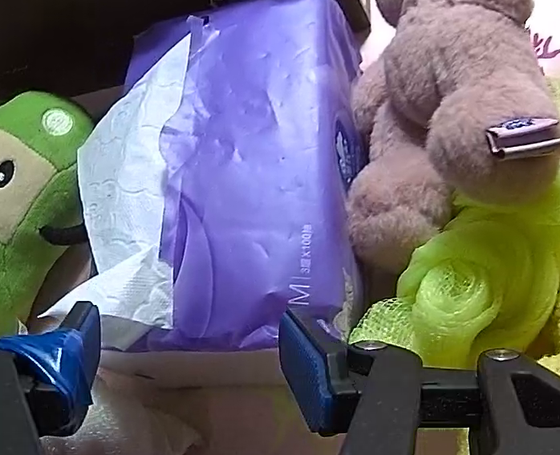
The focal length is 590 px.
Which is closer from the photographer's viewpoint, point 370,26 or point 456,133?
point 456,133

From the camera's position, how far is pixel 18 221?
26.3 cm

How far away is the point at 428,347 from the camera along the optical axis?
0.17 meters

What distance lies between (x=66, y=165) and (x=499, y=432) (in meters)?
0.25

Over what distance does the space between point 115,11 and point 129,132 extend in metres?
0.09

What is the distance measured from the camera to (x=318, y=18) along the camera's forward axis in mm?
230

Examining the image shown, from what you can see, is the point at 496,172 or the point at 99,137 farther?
the point at 99,137

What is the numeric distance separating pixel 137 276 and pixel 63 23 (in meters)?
0.17

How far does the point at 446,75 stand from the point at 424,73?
19 millimetres

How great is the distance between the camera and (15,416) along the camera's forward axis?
70mm

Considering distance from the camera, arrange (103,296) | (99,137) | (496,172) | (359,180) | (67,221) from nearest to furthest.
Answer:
(496,172)
(103,296)
(359,180)
(99,137)
(67,221)

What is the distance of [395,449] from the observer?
0.07 metres

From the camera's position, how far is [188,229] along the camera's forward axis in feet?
0.64

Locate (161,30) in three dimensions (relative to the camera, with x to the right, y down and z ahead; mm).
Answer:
(-53, -89, 259)

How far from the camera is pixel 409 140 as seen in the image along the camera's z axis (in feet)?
0.72

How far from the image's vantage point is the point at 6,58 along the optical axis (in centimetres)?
32.0

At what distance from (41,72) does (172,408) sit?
223 millimetres

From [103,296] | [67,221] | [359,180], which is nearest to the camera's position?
[103,296]

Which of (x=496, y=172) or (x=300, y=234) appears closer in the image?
(x=496, y=172)

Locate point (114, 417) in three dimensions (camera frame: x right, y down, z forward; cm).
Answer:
(-6.2, 7.5, 21.7)

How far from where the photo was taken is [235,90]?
219 millimetres

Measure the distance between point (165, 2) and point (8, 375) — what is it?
239 millimetres

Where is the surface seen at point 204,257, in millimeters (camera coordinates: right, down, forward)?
(-24, 10, 191)
